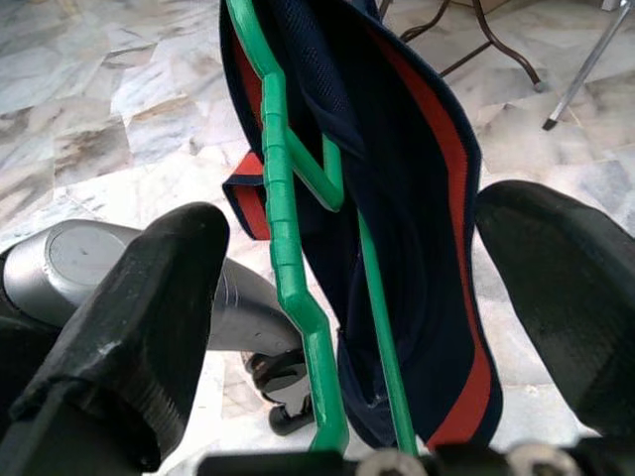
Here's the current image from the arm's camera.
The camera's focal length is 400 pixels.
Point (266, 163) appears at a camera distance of 10 centimetres.
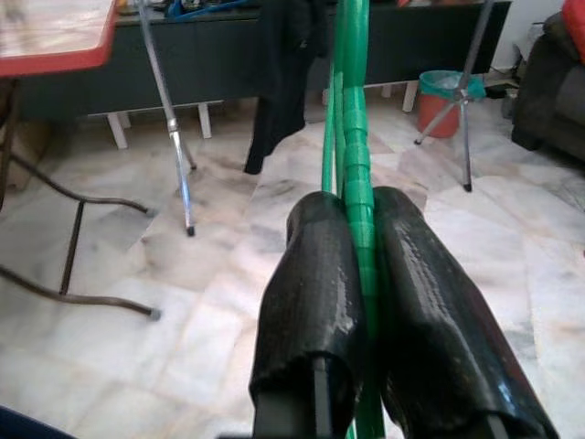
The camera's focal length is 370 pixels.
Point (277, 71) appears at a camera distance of 106 centimetres.
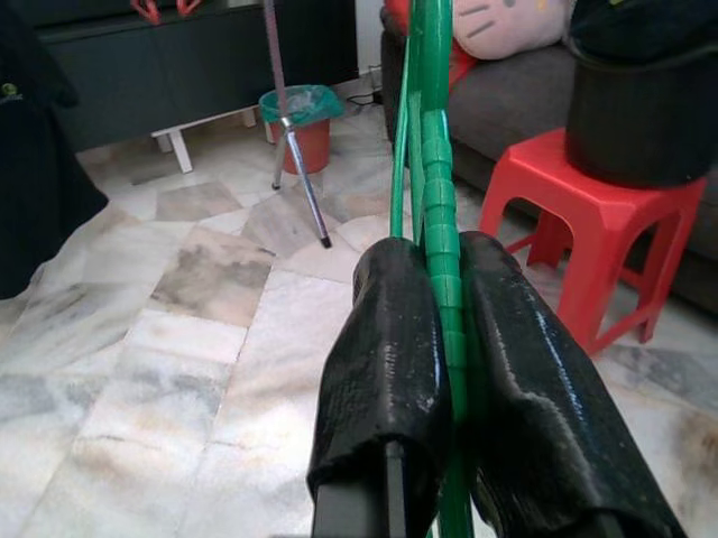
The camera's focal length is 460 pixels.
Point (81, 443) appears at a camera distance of 88 centimetres.
